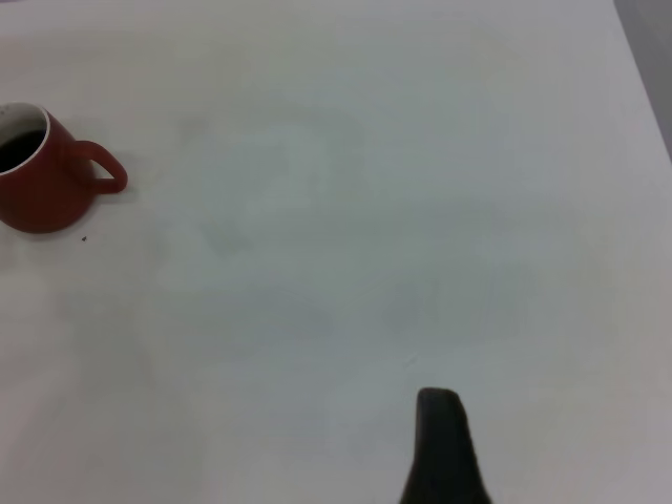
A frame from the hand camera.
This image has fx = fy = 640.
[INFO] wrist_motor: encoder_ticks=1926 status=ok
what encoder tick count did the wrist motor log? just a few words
1926 ticks
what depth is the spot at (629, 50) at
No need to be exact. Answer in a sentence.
The camera is separated from the spot at (629, 50) by 644 millimeters.
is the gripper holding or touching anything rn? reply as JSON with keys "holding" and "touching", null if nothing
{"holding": null, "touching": null}
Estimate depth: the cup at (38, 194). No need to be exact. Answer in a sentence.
The distance from the camera to the cup at (38, 194) is 532 millimeters.
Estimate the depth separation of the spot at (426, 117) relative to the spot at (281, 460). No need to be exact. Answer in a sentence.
The extra depth of the spot at (426, 117) over the spot at (281, 460) is 152 millimeters.
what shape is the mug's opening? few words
round, partly cut off
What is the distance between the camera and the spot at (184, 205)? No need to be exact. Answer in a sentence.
From where the picture was taken, the spot at (184, 205) is about 584 millimeters away.
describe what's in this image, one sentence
A dark red mug with a handle sits at the left edge of a mostly bare whitish surface, with a dark gripper finger poking in from the bottom.
